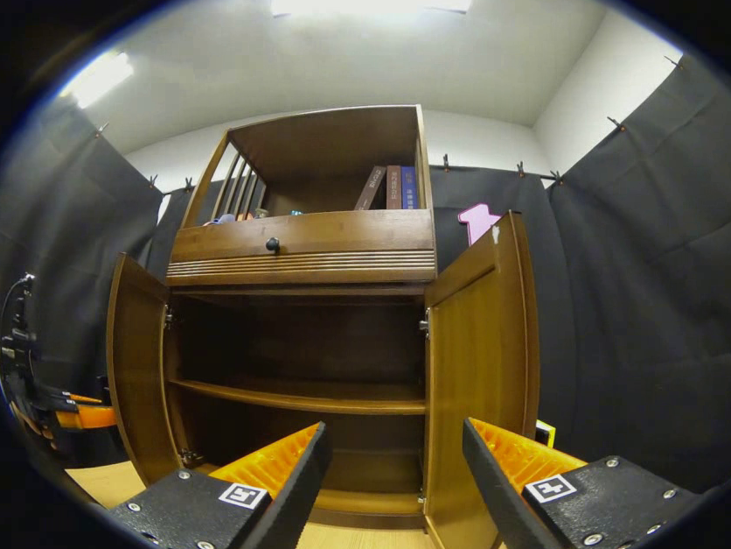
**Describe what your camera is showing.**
A brown wooden cabinet with its two lower doors open stands in a room hung with black curtains, with orange and black gripper fingers in the foreground.

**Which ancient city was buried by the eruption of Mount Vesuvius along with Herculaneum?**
Pompeii

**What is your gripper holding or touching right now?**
Your gripper is open and isn't holding anything.

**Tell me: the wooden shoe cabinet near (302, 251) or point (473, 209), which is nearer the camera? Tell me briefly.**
The wooden shoe cabinet near (302, 251) sits closer.

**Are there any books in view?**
Yes, a few.

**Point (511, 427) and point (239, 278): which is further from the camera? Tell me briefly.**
Point (239, 278) is the more distant one.

